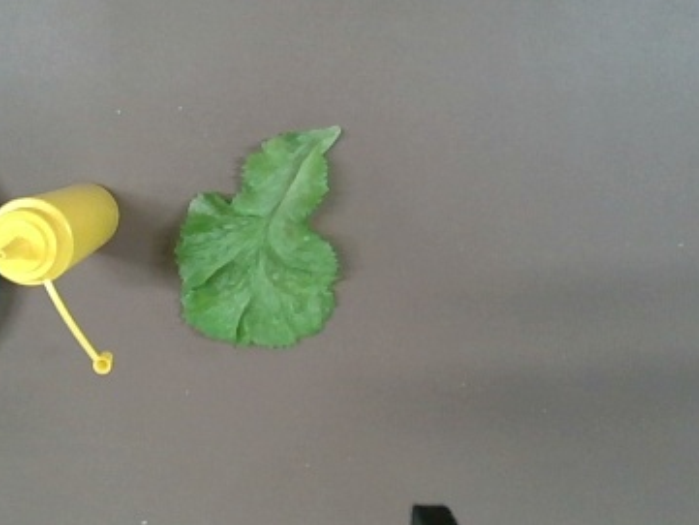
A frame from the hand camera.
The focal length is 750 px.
The camera sees point x=599, y=332 at a depth of 58 cm.
From the look of it, the leaf near x=260, y=248 is 53 cm from the camera.
Point x=605, y=113 has a depth from the camera of 54 cm.
Measured from the camera, point x=208, y=355 is 55 cm away.
Point x=502, y=376 is at a depth of 57 cm.
